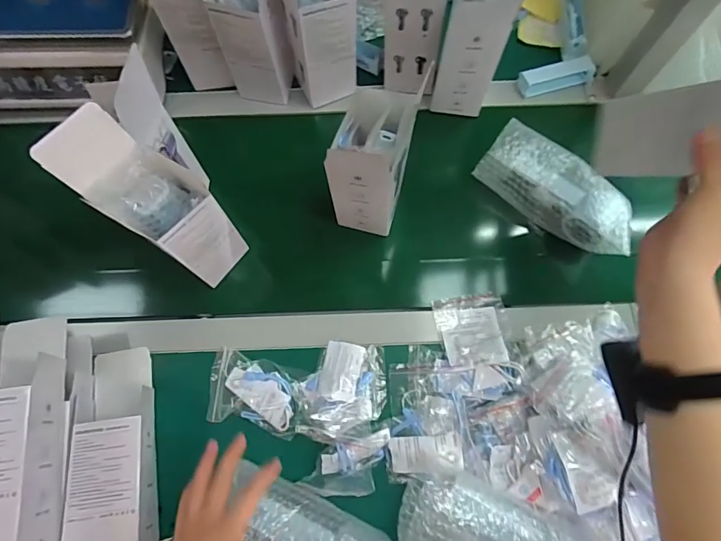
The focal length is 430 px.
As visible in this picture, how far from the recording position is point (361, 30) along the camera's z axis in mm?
656

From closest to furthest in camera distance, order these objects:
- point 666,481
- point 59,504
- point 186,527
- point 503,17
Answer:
1. point 666,481
2. point 186,527
3. point 59,504
4. point 503,17

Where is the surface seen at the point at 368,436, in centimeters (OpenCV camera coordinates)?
(0.9, 18.5, 47.2)

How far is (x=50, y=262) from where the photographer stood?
0.746 m

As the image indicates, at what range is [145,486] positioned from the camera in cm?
43.7

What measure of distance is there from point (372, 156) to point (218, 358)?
0.995 ft

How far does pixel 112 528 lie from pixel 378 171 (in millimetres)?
433

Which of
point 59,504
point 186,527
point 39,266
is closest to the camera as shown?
point 186,527

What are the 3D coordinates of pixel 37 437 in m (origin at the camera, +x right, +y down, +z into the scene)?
(-0.298, 0.154, 0.392)

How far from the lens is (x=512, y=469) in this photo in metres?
0.458

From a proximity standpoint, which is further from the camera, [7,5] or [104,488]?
[7,5]

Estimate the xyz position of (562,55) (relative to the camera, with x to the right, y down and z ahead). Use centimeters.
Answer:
(30.6, -32.6, 64.7)

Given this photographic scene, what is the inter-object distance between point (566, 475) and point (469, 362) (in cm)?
14.7

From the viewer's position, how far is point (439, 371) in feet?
1.680

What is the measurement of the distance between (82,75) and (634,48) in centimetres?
73.9

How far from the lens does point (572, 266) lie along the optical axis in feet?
2.024

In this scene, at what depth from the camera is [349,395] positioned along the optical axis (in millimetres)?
495

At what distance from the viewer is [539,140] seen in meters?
0.540

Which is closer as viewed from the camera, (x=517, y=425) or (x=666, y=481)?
(x=666, y=481)

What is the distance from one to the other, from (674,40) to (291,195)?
60.9 cm

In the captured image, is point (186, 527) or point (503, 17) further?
point (503, 17)

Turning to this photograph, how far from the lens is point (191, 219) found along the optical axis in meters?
0.423

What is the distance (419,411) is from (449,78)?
423mm
